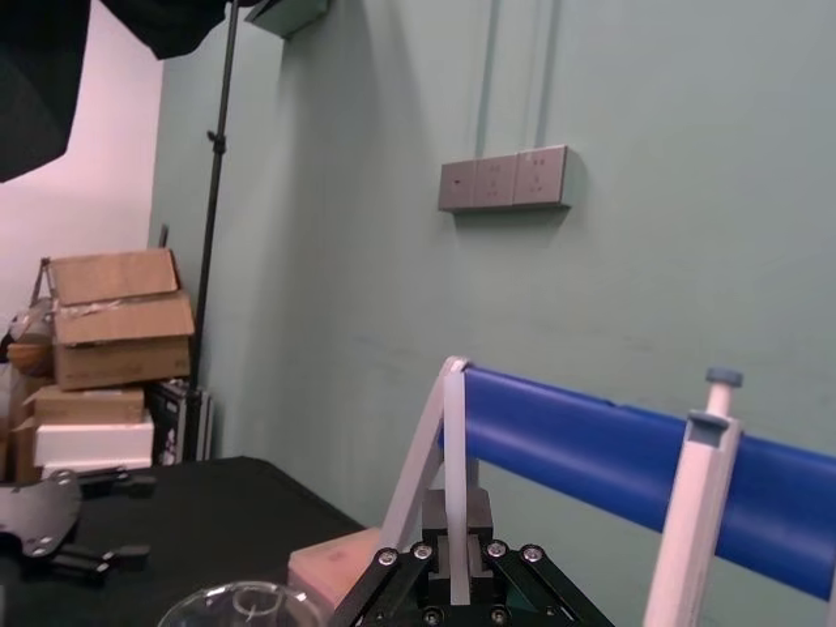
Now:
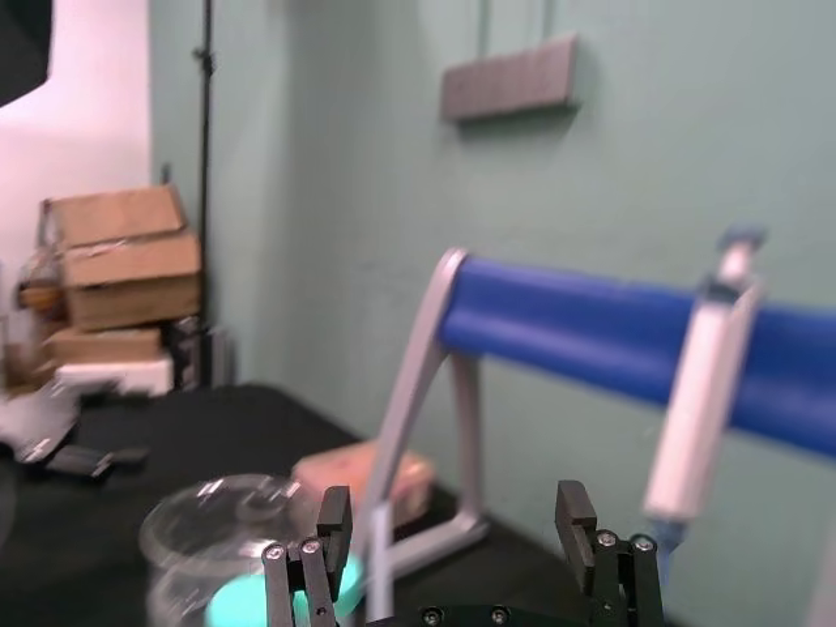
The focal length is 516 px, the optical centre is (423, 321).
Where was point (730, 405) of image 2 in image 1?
[718, 536]
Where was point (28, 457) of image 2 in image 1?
[35, 551]
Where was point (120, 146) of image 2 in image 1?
[121, 207]
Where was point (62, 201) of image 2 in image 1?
[60, 261]
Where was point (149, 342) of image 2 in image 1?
[132, 404]
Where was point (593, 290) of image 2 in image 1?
[590, 410]
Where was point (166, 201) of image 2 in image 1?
[163, 264]
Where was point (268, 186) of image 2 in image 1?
[266, 256]
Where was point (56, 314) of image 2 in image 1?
[41, 370]
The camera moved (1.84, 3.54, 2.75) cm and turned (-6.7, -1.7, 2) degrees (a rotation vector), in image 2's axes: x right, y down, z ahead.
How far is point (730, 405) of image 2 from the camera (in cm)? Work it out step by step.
Match in image 1: (718, 536)
Lens distortion: small
Corrected for the turn = (718, 536) rotated by (6.7, 1.7, -2) degrees = (733, 461)
Shift in y = 461 - 405 = 56 px
Pixels from centre = 461 - 321 = 140 px
Depth = (focal length * move down - pixels from centre * move ahead) / shift = (516 * 3.54 - 140 * 2.75) / 56 = (1826.64 - 385) / 56 = 1441.64 / 56 = 25.7 cm
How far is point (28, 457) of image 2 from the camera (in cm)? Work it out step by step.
Match in image 1: (35, 551)
Lens distortion: small
Corrected for the turn = (35, 551) rotated by (6.7, 1.7, -2) degrees = (81, 490)
Shift in x = 81 - 28 = 53 px
Pixels from centre = 81 - 423 = -342 px
Depth = (focal length * move right - pixels from centre * move ahead) / shift = (516 * 1.84 - (-342) * 2.75) / 53 = (949.44 - (-940.5)) / 53 = 1889.94 / 53 = 35.7 cm
